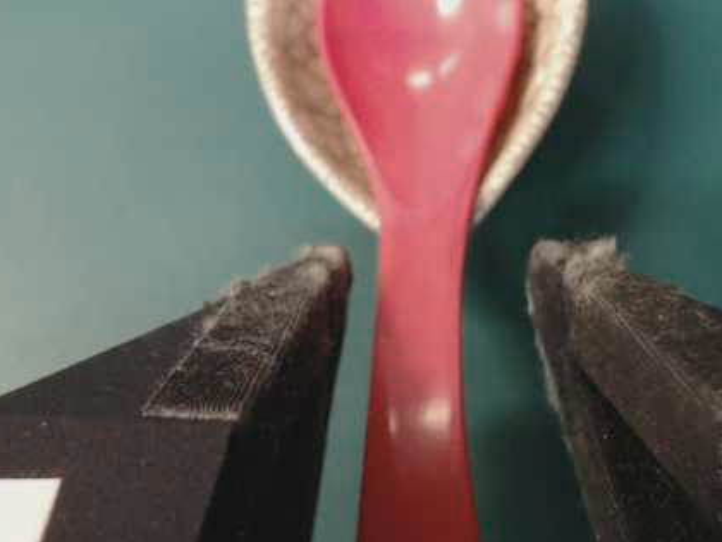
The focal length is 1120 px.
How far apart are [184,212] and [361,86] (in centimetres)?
4.6

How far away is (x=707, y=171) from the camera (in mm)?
207

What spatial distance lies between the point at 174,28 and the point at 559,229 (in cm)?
9.7

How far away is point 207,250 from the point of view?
21.8 cm

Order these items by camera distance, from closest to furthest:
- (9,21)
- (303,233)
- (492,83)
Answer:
(492,83)
(303,233)
(9,21)

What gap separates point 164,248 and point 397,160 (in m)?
0.055

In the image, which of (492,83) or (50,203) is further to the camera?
(50,203)

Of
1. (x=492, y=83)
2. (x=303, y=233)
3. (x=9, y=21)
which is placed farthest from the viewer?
(x=9, y=21)

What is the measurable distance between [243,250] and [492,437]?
0.061 meters

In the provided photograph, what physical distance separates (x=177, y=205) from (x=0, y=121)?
0.048m

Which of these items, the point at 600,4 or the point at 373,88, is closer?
the point at 373,88

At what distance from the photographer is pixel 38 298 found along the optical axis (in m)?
0.220

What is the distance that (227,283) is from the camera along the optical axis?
0.702ft

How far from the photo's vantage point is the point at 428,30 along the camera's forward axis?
20.4 centimetres

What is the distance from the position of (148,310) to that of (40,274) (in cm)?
2.5

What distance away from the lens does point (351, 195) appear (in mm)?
190

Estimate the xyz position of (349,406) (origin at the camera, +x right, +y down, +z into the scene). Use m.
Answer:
(-0.002, 0.024, 0.200)

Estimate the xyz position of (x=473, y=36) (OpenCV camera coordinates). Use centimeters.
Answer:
(2.0, -4.2, 20.1)

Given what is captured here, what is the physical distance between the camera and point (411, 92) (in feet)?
0.650

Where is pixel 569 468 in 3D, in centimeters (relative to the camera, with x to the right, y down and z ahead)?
(3.5, 3.3, 18.8)

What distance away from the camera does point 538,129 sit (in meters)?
0.188

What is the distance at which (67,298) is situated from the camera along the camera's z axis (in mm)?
219

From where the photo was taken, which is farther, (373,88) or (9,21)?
(9,21)
